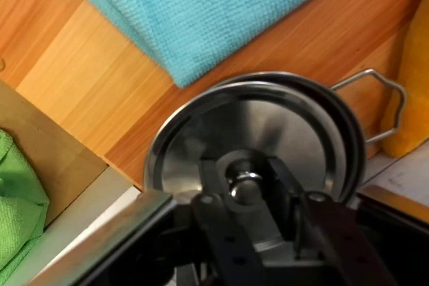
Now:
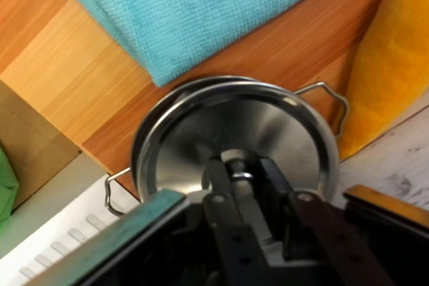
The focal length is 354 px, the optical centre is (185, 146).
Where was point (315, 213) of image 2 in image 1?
on the gripper
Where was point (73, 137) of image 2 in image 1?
[95, 149]
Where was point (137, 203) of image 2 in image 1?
hidden
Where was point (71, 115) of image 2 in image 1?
[92, 125]
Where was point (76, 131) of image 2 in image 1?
[98, 142]
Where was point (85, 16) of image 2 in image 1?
[100, 18]
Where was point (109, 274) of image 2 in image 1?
on the gripper
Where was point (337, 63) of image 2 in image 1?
[384, 47]
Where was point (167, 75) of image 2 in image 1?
[189, 75]
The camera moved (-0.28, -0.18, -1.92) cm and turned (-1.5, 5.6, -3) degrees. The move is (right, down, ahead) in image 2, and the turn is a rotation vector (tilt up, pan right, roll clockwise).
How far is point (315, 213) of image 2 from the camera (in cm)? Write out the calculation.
Match in image 1: it moves with the camera, so can't triangulate
Depth ≈ 11.7 cm
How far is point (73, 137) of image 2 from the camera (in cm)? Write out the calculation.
Match in image 1: (95, 149)
Lens distortion: small
Corrected for the turn = (95, 149) rotated by (1.5, -5.6, 3) degrees = (57, 134)
Shift in x = 57 - 73 = -16 px
Pixels from centre = 57 - 185 = -128 px
Depth = (focal length * move right - pixels from centre * move ahead) / shift = (354 * (-0.28) - (-128) * (-1.92)) / (-16) = (-99.12 - 245.76) / (-16) = -344.88 / (-16) = 21.6 cm
